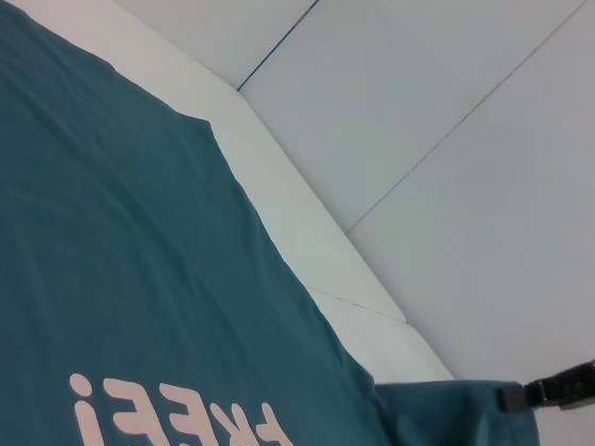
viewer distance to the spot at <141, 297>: 0.413 m
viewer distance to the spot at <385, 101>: 1.030 m
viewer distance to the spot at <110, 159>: 0.534 m
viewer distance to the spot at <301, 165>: 1.104 m
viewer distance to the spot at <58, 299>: 0.349 m
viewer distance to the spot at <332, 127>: 1.081 m
